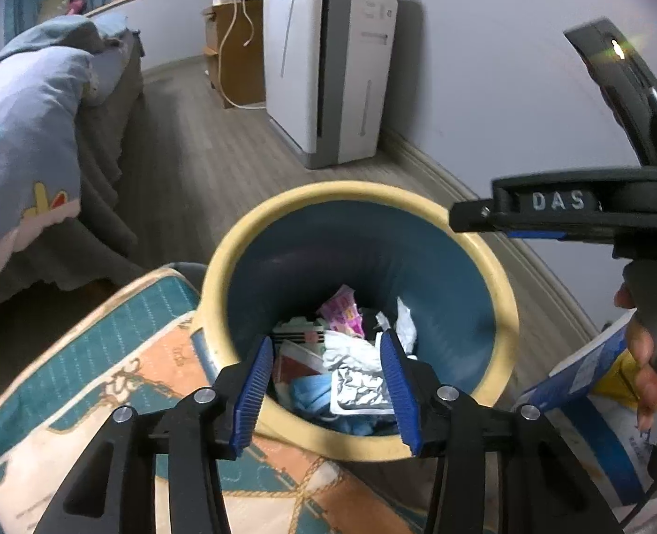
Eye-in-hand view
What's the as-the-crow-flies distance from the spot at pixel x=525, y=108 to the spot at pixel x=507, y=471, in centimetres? 61.7
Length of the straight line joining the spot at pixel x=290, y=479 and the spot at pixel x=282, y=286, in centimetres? 21.4
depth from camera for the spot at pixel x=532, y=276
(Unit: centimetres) 53.3
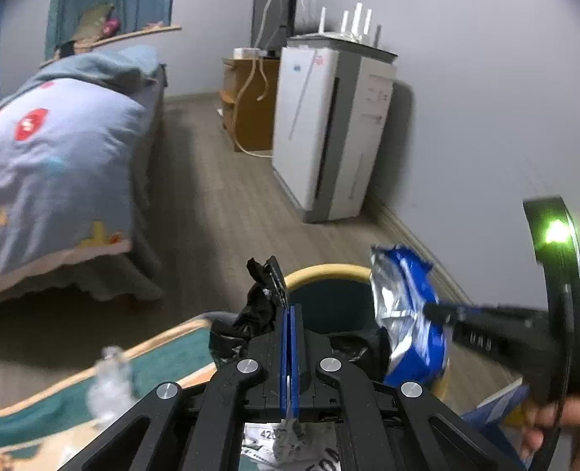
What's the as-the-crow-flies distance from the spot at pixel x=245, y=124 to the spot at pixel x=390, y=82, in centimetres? 77.2
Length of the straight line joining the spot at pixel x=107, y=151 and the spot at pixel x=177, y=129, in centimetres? 152.3
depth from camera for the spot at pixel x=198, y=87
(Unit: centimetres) 234.3
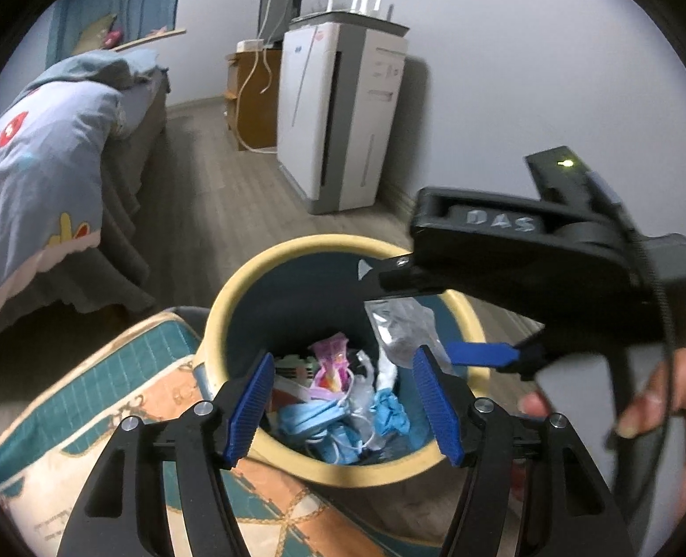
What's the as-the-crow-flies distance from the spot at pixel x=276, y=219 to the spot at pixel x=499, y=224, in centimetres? 75.6
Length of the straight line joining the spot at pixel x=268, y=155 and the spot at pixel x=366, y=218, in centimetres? 62.0
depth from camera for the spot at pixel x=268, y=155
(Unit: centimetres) 111.4
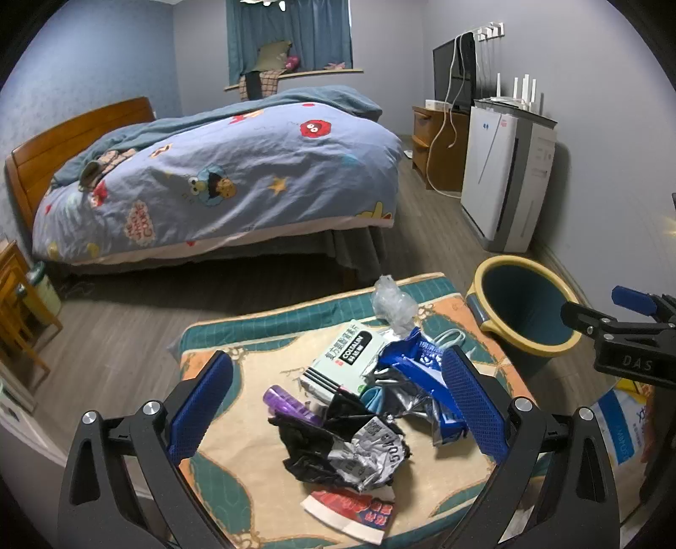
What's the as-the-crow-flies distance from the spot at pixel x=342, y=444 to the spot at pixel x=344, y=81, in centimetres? 316.3
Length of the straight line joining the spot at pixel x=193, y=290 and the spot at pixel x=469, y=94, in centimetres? 158.9
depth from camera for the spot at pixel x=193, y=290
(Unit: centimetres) 85.6
